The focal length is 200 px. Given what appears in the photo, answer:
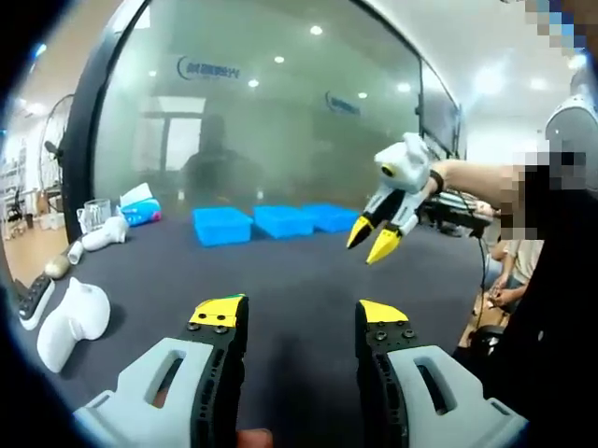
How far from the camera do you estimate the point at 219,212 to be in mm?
471

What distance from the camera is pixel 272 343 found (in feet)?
0.570

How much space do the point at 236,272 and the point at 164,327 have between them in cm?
18.4

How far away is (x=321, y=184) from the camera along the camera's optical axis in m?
0.854

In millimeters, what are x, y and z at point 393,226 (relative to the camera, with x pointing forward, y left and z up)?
(281, -135, -10)

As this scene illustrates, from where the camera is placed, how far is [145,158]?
0.471 meters

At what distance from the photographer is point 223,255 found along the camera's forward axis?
1.279 feet

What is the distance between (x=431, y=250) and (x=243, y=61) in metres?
0.954

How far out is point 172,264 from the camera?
0.318 m

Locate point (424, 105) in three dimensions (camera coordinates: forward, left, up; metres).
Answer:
(0.614, -0.498, 0.477)

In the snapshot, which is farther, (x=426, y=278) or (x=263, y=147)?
(x=263, y=147)

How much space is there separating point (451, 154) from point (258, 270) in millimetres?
1234

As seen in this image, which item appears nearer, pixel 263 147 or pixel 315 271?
pixel 315 271

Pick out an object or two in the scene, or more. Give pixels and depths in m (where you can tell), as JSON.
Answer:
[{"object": "glass wall", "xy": [281, 113]}, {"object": "tissue pack", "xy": [140, 203], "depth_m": 0.426}]

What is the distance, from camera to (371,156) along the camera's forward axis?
3.265 feet

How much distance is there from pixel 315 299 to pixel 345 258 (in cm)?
19.1

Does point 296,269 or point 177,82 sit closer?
point 296,269

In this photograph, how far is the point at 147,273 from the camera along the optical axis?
0.879 feet
